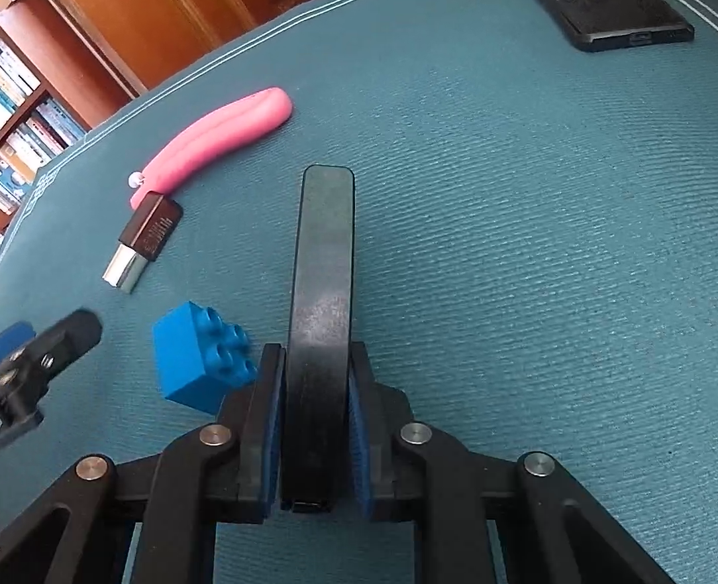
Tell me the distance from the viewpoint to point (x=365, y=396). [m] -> 0.092 m
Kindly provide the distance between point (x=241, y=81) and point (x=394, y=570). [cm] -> 32.6 cm
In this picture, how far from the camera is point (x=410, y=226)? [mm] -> 150 mm
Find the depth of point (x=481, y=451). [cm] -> 10.4 cm
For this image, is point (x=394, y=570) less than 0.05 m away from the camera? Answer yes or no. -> no
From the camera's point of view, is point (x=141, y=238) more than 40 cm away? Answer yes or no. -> no
